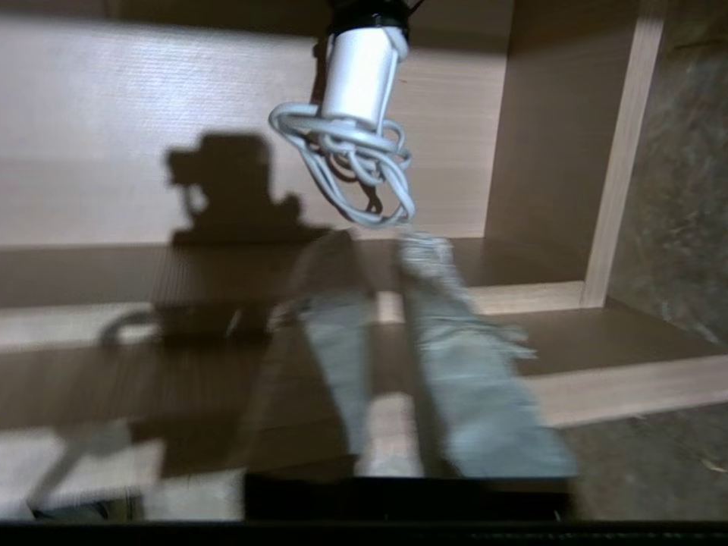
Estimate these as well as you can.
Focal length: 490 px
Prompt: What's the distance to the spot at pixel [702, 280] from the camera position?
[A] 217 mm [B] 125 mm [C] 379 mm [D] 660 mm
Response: C

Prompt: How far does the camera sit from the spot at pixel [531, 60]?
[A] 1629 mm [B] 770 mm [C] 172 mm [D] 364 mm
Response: D

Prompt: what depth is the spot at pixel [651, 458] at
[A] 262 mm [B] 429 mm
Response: B

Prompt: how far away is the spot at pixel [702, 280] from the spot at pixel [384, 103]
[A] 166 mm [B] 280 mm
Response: B

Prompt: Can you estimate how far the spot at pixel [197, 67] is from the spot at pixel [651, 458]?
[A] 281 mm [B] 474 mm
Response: B

